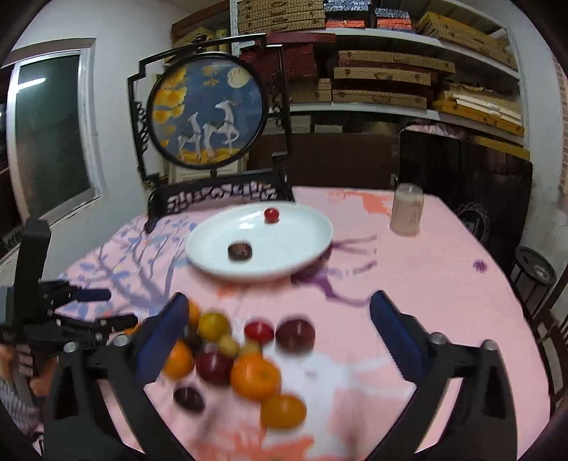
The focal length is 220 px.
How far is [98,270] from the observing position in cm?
34.4

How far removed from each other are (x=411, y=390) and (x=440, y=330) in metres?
0.09

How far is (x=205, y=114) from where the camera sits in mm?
447

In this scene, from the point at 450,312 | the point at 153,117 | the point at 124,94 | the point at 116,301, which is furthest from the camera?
the point at 124,94

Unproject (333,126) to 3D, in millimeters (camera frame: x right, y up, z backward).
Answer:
(293, 591, -1102)

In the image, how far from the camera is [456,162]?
81.5cm

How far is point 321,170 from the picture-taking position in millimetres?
1170

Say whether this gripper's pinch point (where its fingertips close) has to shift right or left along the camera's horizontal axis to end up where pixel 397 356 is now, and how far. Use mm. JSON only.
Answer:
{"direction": "right", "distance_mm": 49}

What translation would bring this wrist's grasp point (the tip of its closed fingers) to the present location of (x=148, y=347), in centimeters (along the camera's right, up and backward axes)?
(-5.2, -0.8, 6.6)

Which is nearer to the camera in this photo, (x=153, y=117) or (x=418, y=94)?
(x=153, y=117)

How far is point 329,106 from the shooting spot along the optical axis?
3.347 ft

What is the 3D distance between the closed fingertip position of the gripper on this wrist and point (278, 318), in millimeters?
135

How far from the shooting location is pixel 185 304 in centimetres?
10.2

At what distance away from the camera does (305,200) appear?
574 mm

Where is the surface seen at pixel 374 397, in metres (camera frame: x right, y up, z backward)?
(0.085, -0.151, -0.143)

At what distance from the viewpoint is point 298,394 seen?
16.0 centimetres

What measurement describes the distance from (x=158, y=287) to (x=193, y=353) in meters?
0.16

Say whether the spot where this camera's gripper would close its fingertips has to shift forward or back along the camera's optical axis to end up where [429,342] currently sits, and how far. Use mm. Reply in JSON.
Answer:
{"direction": "back", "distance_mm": 68}

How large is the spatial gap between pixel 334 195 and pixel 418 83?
89.2 cm

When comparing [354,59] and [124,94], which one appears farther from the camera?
[124,94]

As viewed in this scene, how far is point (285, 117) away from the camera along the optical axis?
473 millimetres

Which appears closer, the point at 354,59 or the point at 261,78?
the point at 261,78

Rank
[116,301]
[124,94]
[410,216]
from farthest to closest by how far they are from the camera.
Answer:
[124,94], [410,216], [116,301]

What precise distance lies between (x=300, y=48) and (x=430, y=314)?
1.21 m

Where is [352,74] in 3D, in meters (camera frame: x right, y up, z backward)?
(0.369, 0.816, -0.875)

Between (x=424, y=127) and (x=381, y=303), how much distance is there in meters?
1.26

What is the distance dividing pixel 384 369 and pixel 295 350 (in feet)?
0.31
